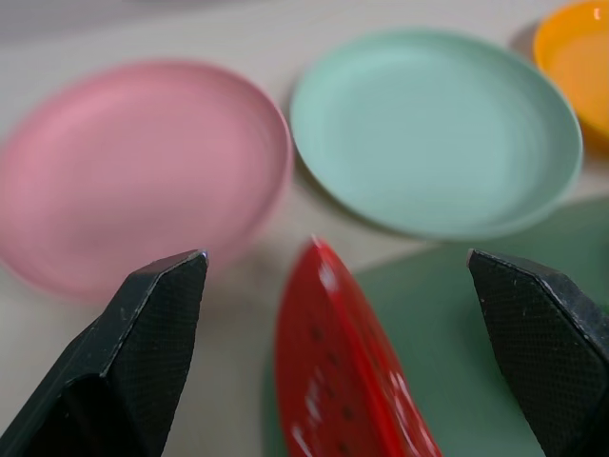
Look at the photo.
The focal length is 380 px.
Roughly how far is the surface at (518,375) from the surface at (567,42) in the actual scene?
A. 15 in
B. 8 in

A.

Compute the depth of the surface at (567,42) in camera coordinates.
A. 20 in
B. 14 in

B.

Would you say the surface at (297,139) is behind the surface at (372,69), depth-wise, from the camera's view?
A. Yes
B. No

B.

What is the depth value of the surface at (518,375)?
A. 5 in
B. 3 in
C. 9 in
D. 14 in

B.

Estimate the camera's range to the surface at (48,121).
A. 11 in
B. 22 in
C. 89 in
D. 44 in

A.

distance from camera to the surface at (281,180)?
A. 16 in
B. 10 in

B.

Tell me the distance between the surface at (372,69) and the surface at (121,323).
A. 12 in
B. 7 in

A.

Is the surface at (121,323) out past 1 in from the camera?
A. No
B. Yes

B.

